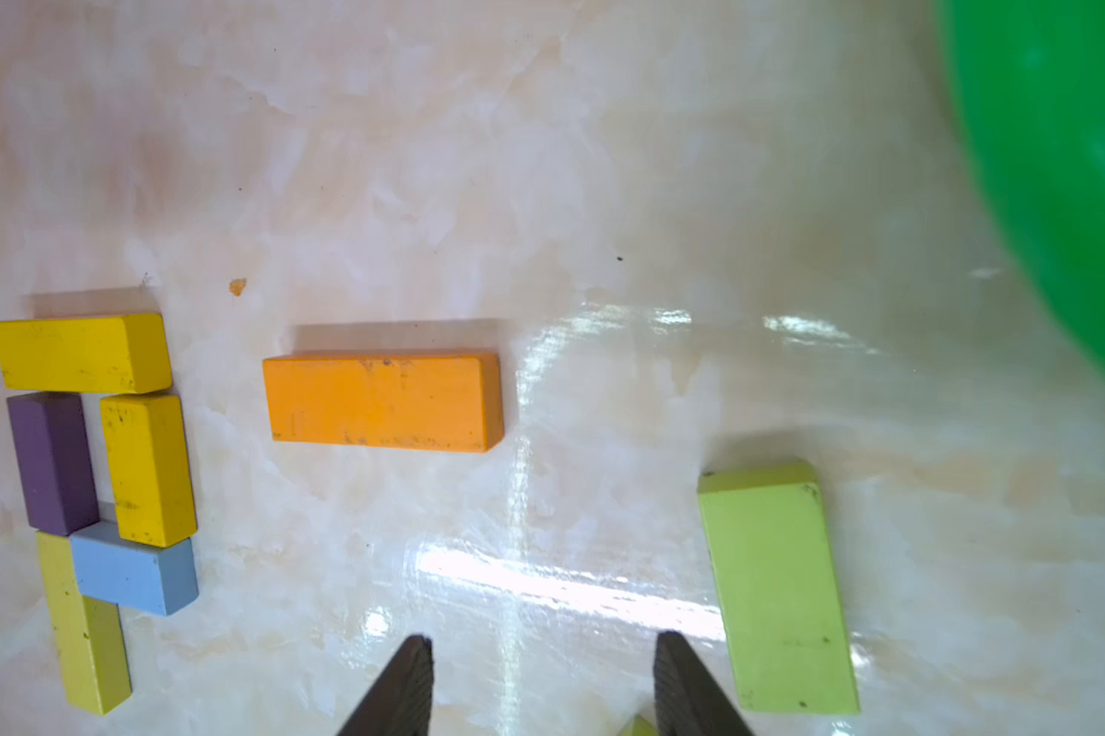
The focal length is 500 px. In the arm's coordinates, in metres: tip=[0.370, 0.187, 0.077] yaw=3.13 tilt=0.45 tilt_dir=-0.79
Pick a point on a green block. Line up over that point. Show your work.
Green block: at (764, 514)
Spot straight below the gripper: (606, 521)
Gap right in the image ≈ 0.045 m
Gap up in the image ≈ 0.014 m
Image right, in the arm's axes = (cos(yaw), sin(yaw)) = (cos(3.13), sin(3.13)) = (-1.000, 0.012)
Image up, in the arm's axes = (-sin(yaw), cos(yaw)) = (-0.012, -1.000)
Move = gap right × image right + gap up × image up = 0.045 × (-1.000, 0.012) + 0.014 × (-0.012, -1.000) = (-0.045, -0.013) m
Goal = tip + move = (0.370, 0.187) + (-0.045, -0.013) = (0.325, 0.174) m
Distance to move = √((-0.045)² + (-0.013)²) = 0.047 m
Lined up already (within 0.02 m)? 0.047 ≥ 0.02, so no
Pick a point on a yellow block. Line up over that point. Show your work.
Yellow block: at (96, 353)
Spot straight below the gripper: (606, 521)
Gap right in the image ≈ -0.213 m
Gap up in the image ≈ 0.044 m
Image right, in the arm's axes = (cos(yaw), sin(yaw)) = (cos(3.13), sin(3.13)) = (-1.000, 0.012)
Image up, in the arm's axes = (-sin(yaw), cos(yaw)) = (-0.012, -1.000)
Move = gap right × image right + gap up × image up = -0.213 × (-1.000, 0.012) + 0.044 × (-0.012, -1.000) = (0.212, -0.047) m
Goal = tip + move = (0.370, 0.187) + (0.212, -0.047) = (0.582, 0.140) m
Distance to move = √(0.212² + (-0.047)²) = 0.217 m
Lined up already (within 0.02 m)? 0.217 ≥ 0.02, so no
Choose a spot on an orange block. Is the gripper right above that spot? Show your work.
Orange block: at (397, 400)
Spot straight below the gripper: (606, 521)
Gap right in the image ≈ -0.066 m
Gap up in the image ≈ 0.035 m
Image right, in the arm's axes = (cos(yaw), sin(yaw)) = (cos(3.13), sin(3.13)) = (-1.000, 0.012)
Image up, in the arm's axes = (-sin(yaw), cos(yaw)) = (-0.012, -1.000)
Move = gap right × image right + gap up × image up = -0.066 × (-1.000, 0.012) + 0.035 × (-0.012, -1.000) = (0.066, -0.036) m
Goal = tip + move = (0.370, 0.187) + (0.066, -0.036) = (0.436, 0.151) m
Distance to move = √(0.066² + (-0.036)²) = 0.075 m
Lined up (within 0.02 m)? 0.075 ≥ 0.02, so no
